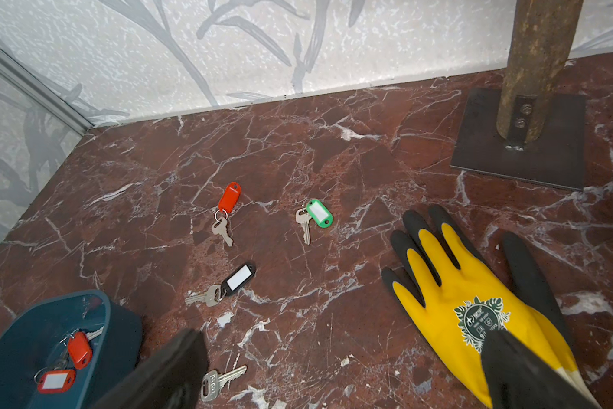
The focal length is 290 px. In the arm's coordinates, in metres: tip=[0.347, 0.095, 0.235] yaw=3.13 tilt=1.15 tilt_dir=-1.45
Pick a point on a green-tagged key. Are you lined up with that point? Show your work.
Green-tagged key: at (315, 208)
Going straight down, the gripper lands at: (414, 392)
Offset right in the picture ≈ -0.106 m
Offset up in the picture ≈ 0.195 m
Picture right, in the arm's axes = (cos(yaw), sin(yaw)) = (cos(3.13), sin(3.13)) = (-1.000, 0.012)
Picture up, in the arm's axes = (-sin(yaw), cos(yaw)) = (-0.012, -1.000)
Move = offset right × picture right + offset up × picture up = -0.106 × (-1.000, 0.012) + 0.195 × (-0.012, -1.000) = (0.104, -0.196) m
Goal = tip + move = (0.347, 0.095) + (0.104, -0.196) = (0.451, -0.101) m
Distance to move = √(0.104² + (-0.196)²) = 0.222 m
Lined up (within 0.02 m)? 0.222 ≥ 0.02, so no
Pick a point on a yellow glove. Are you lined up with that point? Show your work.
Yellow glove: at (463, 304)
Going straight down, the gripper lands at: (414, 392)
Offset right in the picture ≈ 0.056 m
Offset up in the picture ≈ 0.061 m
Picture right, in the arm's axes = (cos(yaw), sin(yaw)) = (cos(3.13), sin(3.13)) = (-1.000, 0.012)
Picture up, in the arm's axes = (-sin(yaw), cos(yaw)) = (-0.012, -1.000)
Move = offset right × picture right + offset up × picture up = 0.056 × (-1.000, 0.012) + 0.061 × (-0.012, -1.000) = (-0.057, -0.060) m
Goal = tip + move = (0.347, 0.095) + (-0.057, -0.060) = (0.290, 0.035) m
Distance to move = √((-0.057)² + (-0.060)²) = 0.083 m
Lined up (within 0.02 m)? 0.083 ≥ 0.02, so no
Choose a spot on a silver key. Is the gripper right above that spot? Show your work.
Silver key: at (214, 380)
Going straight down, the gripper lands at: (414, 392)
Offset right in the picture ≈ -0.211 m
Offset up in the picture ≈ 0.011 m
Picture right, in the arm's axes = (cos(yaw), sin(yaw)) = (cos(3.13), sin(3.13)) = (-1.000, 0.012)
Picture up, in the arm's axes = (-sin(yaw), cos(yaw)) = (-0.012, -1.000)
Move = offset right × picture right + offset up × picture up = -0.211 × (-1.000, 0.012) + 0.011 × (-0.012, -1.000) = (0.211, -0.014) m
Goal = tip + move = (0.347, 0.095) + (0.211, -0.014) = (0.558, 0.081) m
Distance to move = √(0.211² + (-0.014)²) = 0.211 m
Lined up (within 0.02 m)? 0.211 ≥ 0.02, so no
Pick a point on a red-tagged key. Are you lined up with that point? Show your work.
Red-tagged key: at (229, 199)
Going straight down, the gripper lands at: (414, 392)
Offset right in the picture ≈ -0.246 m
Offset up in the picture ≈ 0.226 m
Picture right, in the arm's axes = (cos(yaw), sin(yaw)) = (cos(3.13), sin(3.13)) = (-1.000, 0.012)
Picture up, in the arm's axes = (-sin(yaw), cos(yaw)) = (-0.012, -1.000)
Move = offset right × picture right + offset up × picture up = -0.246 × (-1.000, 0.012) + 0.226 × (-0.012, -1.000) = (0.243, -0.229) m
Goal = tip + move = (0.347, 0.095) + (0.243, -0.229) = (0.590, -0.134) m
Distance to move = √(0.243² + (-0.229)²) = 0.334 m
Lined up (within 0.02 m)? 0.334 ≥ 0.02, so no
